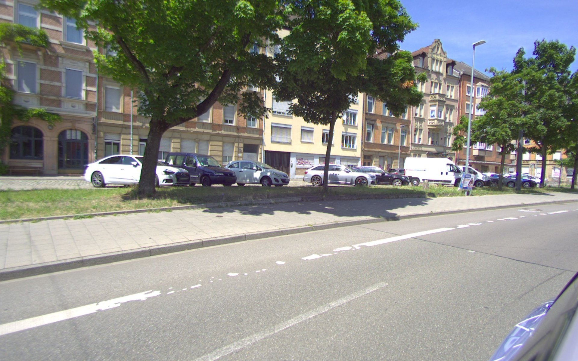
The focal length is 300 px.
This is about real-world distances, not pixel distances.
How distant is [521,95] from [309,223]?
2174 centimetres

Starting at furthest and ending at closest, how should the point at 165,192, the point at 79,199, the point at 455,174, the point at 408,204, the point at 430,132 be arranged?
the point at 430,132 → the point at 455,174 → the point at 408,204 → the point at 165,192 → the point at 79,199

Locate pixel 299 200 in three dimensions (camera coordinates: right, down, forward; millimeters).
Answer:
(553, 870, 11492)

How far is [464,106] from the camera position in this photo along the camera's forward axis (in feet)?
153

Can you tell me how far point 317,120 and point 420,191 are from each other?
6657 millimetres

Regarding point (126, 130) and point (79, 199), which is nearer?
point (79, 199)

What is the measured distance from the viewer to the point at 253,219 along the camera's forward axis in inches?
311

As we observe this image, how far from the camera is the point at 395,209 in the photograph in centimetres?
1098

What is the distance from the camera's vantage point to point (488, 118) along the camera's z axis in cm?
2116

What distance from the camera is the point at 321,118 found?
13.8 metres

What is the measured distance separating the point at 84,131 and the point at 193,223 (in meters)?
19.9

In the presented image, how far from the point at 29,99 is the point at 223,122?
13645 millimetres

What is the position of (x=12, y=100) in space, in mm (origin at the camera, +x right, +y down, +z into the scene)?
(-17984, -4859, 19731)

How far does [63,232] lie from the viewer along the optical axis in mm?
5776

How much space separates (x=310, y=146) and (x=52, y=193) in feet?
84.8

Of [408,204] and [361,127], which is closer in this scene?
[408,204]

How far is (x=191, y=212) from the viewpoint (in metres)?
8.14

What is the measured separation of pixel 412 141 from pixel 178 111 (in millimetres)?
39065

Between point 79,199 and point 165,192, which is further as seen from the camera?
point 165,192

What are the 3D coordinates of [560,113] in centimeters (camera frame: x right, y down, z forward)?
(2082, -464, 2263)

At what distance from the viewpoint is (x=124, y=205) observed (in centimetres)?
820

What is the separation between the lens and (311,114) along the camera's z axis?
46.8ft

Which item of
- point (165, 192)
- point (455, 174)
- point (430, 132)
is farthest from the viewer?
point (430, 132)
